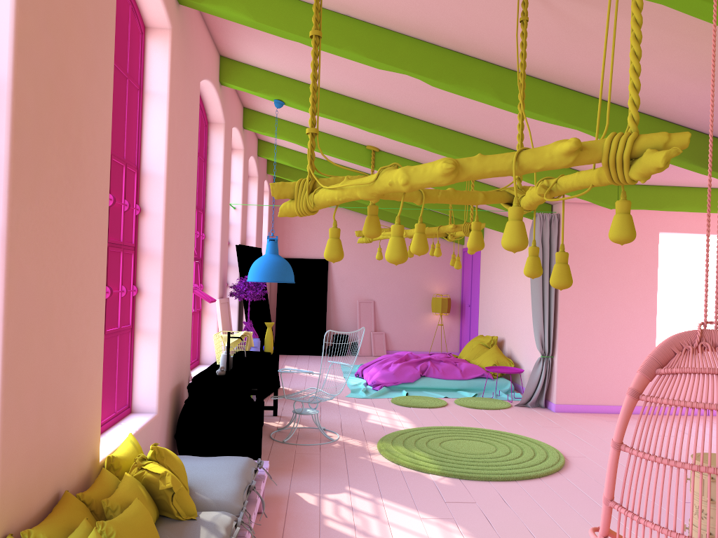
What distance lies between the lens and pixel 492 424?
7764 millimetres

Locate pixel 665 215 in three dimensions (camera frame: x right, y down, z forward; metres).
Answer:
(4.31, -0.86, 8.76)

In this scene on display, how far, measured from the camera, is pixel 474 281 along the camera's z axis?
1355cm

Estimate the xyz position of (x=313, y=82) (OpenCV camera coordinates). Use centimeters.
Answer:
(-24, -100, 321)

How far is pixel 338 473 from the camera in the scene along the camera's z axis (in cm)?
562

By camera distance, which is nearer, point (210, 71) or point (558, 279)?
point (558, 279)

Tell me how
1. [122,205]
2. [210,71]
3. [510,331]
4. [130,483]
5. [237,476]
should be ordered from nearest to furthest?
1. [130,483]
2. [237,476]
3. [122,205]
4. [210,71]
5. [510,331]

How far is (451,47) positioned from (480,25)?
50 centimetres

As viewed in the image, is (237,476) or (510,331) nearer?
(237,476)

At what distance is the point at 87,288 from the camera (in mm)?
3135

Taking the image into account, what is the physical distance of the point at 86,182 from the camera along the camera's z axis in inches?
121

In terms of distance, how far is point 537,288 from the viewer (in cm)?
875

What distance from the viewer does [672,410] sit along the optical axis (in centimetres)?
874

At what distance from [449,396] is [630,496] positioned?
4381 mm

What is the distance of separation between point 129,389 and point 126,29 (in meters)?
2.56

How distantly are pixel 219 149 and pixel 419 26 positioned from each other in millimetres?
3390

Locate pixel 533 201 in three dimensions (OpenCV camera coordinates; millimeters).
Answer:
(846, -362, 3008)

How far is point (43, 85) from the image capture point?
8.44ft

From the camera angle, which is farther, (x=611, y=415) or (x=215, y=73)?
(x=611, y=415)

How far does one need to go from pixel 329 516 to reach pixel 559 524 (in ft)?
5.59

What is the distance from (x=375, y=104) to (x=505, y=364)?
5275mm

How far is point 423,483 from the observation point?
213 inches

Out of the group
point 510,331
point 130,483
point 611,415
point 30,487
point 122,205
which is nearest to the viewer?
point 30,487
